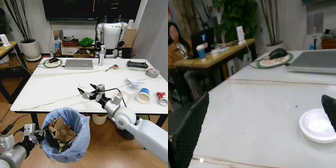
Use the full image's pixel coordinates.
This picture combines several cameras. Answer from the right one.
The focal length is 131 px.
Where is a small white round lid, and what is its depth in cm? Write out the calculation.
Location: (318, 125)
Opposite edges: (308, 110), (324, 143)
Size in pixels = √((324 − 308)² + (143 − 110)²) = 37 px
Physical size ≈ 8.4 cm
Distance from the camera = focal length × physical size / size in pixels = 131 × 8.4 / 37 = 29.7 cm
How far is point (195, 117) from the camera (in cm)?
9.3
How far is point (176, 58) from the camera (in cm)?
218.3
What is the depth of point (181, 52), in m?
2.196
